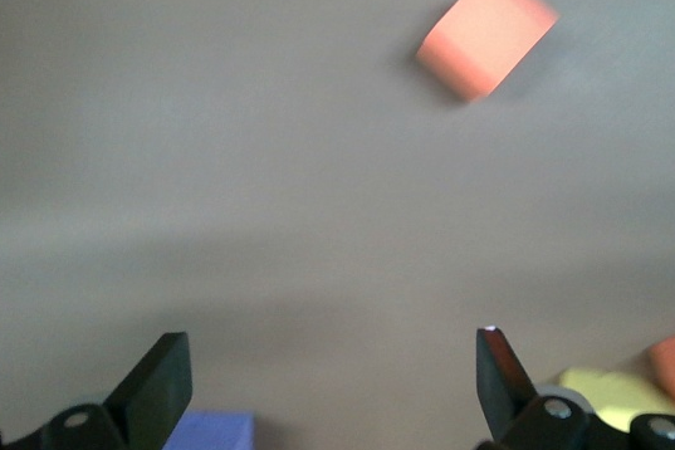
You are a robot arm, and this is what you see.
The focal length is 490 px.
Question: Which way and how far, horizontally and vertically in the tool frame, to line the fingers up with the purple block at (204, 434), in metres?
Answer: left 0.116 metres / down 0.181 metres

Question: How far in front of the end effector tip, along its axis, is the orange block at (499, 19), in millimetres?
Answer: approximately 187 millimetres

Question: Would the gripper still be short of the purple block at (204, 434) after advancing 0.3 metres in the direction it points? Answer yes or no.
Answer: no

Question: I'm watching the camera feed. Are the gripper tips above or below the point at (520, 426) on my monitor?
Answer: above

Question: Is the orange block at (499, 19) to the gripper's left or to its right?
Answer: right

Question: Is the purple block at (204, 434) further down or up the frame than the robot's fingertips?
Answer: down

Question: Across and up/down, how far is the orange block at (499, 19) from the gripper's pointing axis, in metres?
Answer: right 0.104 metres / up 0.135 metres

